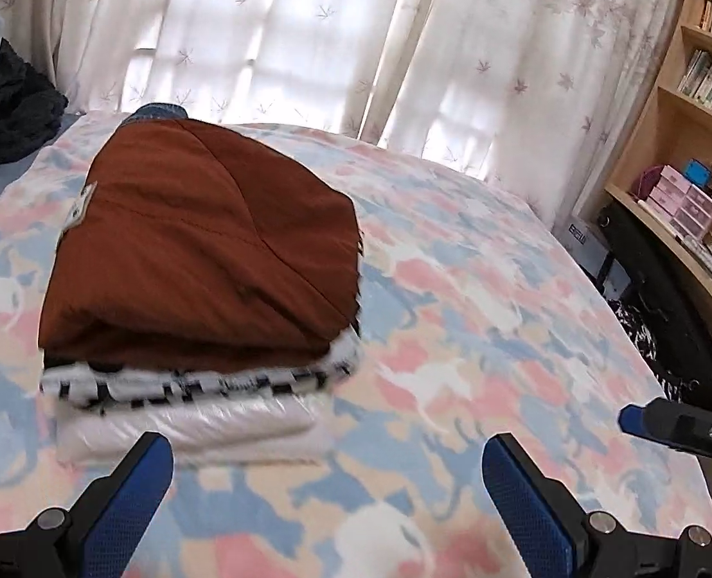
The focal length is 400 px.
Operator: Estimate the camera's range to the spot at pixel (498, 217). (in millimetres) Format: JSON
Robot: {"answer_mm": 1084}
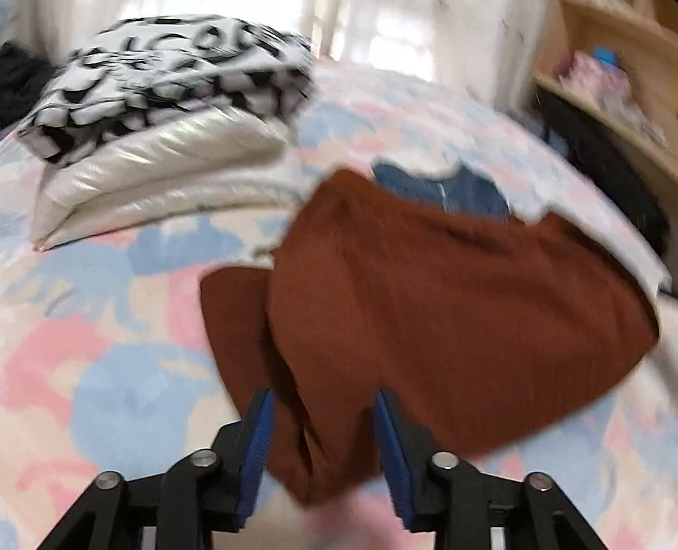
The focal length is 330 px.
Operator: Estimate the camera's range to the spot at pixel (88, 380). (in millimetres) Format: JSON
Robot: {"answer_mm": 153}
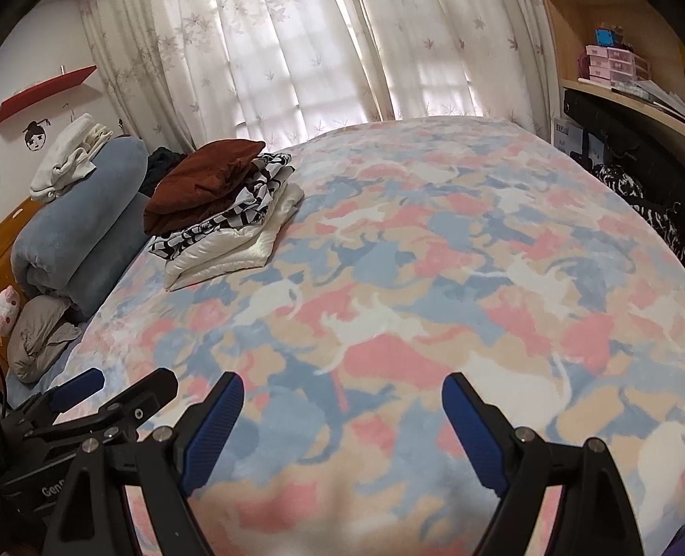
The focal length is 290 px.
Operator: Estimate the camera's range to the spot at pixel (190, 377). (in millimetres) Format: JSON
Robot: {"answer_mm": 335}
